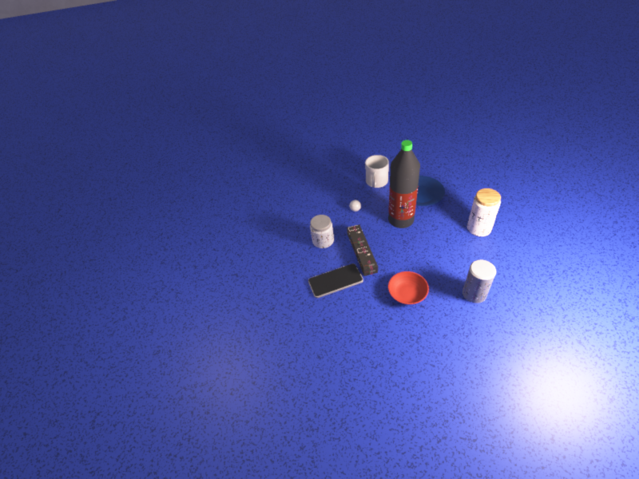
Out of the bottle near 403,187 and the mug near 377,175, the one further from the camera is the mug.
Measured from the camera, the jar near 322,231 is 1.25 metres away.
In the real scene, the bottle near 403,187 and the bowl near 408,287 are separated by 0.30 metres, point to point.
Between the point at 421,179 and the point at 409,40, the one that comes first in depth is the point at 421,179.
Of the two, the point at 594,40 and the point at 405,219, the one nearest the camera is the point at 405,219.
